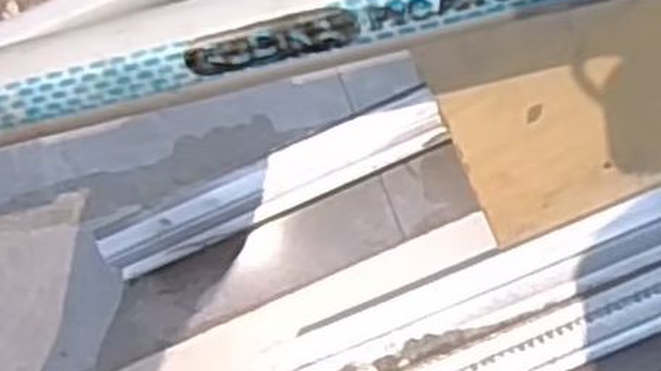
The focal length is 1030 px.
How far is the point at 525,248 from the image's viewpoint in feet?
1.415

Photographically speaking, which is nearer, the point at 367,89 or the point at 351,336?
the point at 351,336

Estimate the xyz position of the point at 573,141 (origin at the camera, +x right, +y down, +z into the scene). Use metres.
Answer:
(0.106, -0.019, 0.444)

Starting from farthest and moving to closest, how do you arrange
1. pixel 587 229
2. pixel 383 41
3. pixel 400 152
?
1. pixel 400 152
2. pixel 587 229
3. pixel 383 41

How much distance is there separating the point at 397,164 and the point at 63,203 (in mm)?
171

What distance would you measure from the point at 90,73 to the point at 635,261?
251mm

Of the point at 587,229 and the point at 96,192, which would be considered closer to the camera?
the point at 587,229

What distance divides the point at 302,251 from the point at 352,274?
0.028 meters

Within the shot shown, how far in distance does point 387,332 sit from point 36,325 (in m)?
0.191

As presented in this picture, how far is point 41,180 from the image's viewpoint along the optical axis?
51.9 cm

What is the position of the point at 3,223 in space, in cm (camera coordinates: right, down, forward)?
(-16.4, 1.9, 51.9)

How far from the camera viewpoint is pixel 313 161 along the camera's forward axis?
47.6 centimetres

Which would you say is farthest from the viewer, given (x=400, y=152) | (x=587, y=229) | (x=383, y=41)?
(x=400, y=152)

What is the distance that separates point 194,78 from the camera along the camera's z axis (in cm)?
26.2

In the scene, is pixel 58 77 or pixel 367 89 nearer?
pixel 58 77

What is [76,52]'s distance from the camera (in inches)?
10.31

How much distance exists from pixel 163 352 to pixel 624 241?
0.232 m

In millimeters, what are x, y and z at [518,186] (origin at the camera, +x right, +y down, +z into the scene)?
(82, 0, 448)

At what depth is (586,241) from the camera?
0.426 metres

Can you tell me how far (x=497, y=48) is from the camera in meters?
0.433

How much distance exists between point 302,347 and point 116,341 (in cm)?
12.2

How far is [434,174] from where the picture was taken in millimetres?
493

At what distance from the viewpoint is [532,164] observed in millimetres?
446
